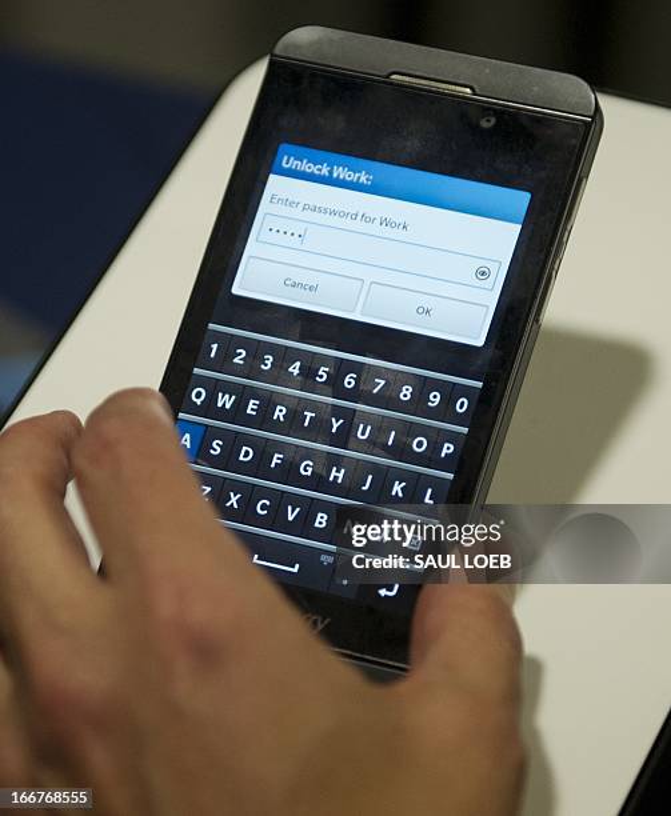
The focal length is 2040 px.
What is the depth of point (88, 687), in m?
0.32
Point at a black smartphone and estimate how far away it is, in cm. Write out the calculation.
Position in the image: (375, 299)
Edge pixels: (290, 592), (450, 54)
Apparent size = √((450 − 290)² + (592 − 54)²) = 561 px
True size ≈ 11.4 cm
Distance from the camera = focal length × true size ÷ apparent size = 2040 × 11.4 ÷ 561 = 41.5 cm
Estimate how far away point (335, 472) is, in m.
0.41
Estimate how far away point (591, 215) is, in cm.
47.0
